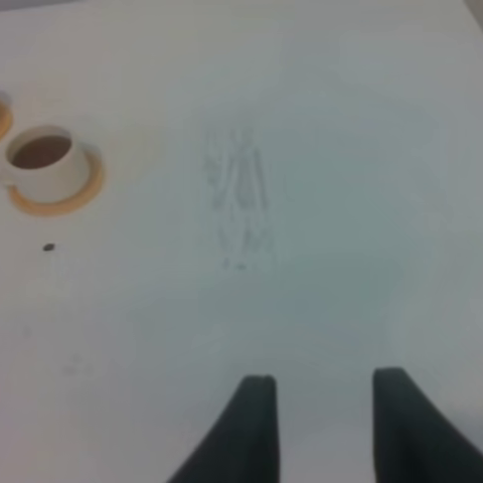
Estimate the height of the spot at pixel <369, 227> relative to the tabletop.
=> ~0.0 centimeters
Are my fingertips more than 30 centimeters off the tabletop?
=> nope
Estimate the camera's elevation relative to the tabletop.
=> ~34.9 centimeters
